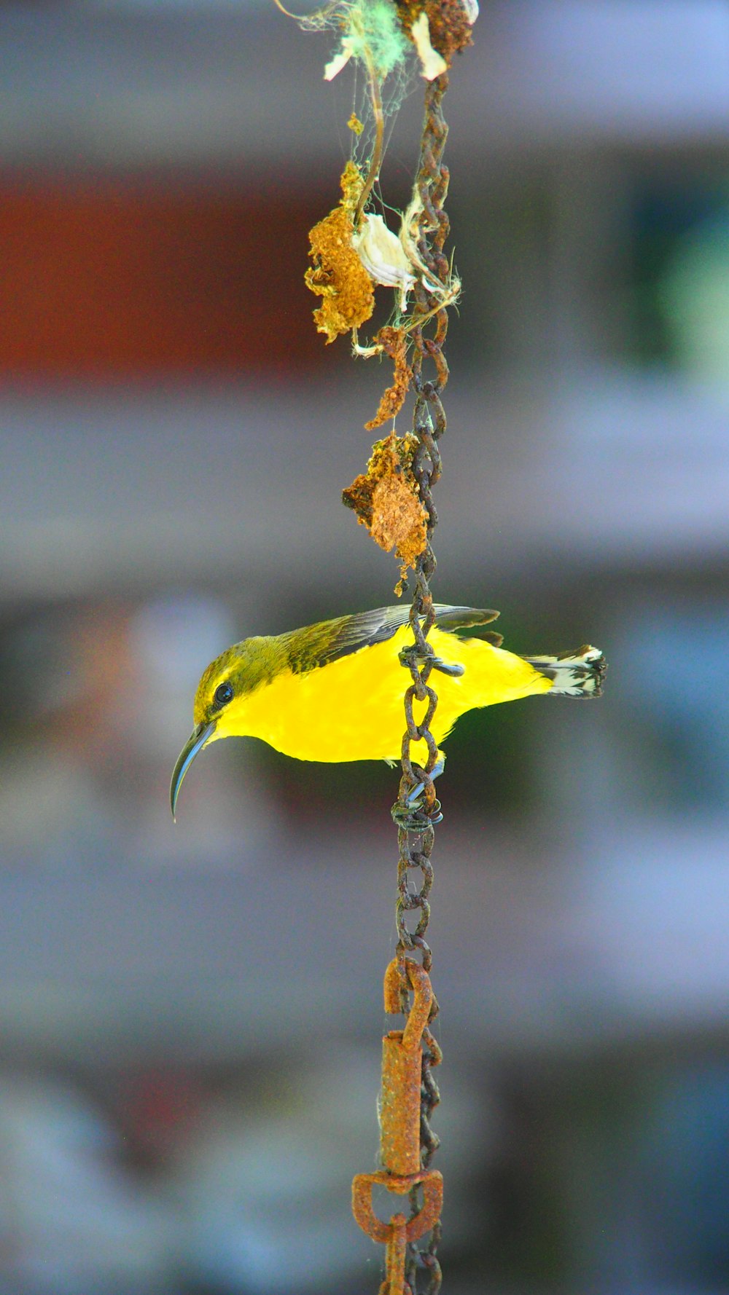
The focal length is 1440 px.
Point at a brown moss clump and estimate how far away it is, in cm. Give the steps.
Position in the image: (340, 266)
Endpoints: (332, 341), (348, 162)
Apparent size = √((348 − 332)² + (341 − 162)²) = 180 px
Physical size ≈ 3.6 cm
Depth = focal length × physical size / apparent size = 1440 × 3.6 / 180 = 28.8 cm
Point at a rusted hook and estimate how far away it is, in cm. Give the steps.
Position in the image: (404, 1070)
Endpoints: (399, 1171), (409, 958)
Apparent size = √((409 − 399)² + (1171 − 958)²) = 213 px
Physical size ≈ 4.5 cm
Depth = focal length × physical size / apparent size = 1440 × 4.5 / 213 = 30.4 cm
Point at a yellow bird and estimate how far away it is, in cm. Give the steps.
Position in the image: (364, 685)
Endpoints: (194, 709), (598, 654)
Apparent size = √((598 − 194)² + (709 − 654)²) = 408 px
Physical size ≈ 9.9 cm
Depth = focal length × physical size / apparent size = 1440 × 9.9 / 408 = 34.9 cm
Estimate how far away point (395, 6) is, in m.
0.28
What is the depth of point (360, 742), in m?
0.34
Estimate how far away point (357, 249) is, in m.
0.28
